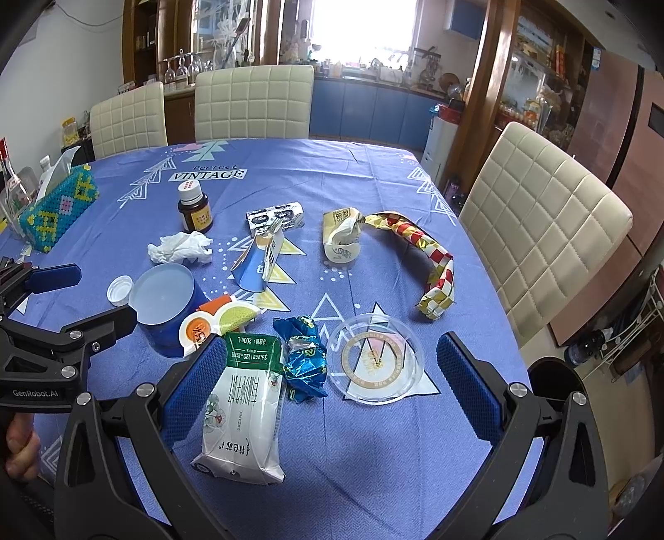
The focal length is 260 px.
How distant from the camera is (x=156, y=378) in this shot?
0.589 ft

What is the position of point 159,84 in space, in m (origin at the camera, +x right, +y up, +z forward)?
(-0.601, 0.640, 0.572)

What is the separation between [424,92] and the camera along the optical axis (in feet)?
8.159

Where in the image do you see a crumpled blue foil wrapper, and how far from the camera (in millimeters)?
(305,357), 188 millimeters

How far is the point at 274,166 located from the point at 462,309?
41.3 cm

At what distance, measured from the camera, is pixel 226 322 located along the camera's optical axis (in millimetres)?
193

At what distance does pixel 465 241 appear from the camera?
0.366 m

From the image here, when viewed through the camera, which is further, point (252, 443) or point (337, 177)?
point (337, 177)

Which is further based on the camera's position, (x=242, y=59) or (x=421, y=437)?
(x=242, y=59)

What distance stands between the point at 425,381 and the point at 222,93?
0.881 m

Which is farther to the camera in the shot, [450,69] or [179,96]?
[450,69]

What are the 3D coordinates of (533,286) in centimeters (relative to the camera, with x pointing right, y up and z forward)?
(37.9, -3.7, 36.9)

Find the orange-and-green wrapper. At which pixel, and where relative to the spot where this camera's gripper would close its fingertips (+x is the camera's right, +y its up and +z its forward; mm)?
(220,317), offset (-92, -5, 65)

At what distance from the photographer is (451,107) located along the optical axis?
59.86 inches

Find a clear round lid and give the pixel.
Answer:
(378, 357)

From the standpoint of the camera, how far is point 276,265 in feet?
0.959

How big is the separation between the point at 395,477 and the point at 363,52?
3623 mm

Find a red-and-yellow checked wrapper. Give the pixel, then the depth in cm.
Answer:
(445,274), 23.3 cm

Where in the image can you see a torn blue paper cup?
(257, 266)

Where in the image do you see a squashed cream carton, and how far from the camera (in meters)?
(342, 236), 0.283 meters

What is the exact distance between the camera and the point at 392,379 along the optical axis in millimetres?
209

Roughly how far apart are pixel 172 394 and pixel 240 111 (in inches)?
32.75

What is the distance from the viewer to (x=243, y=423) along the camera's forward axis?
0.144 meters
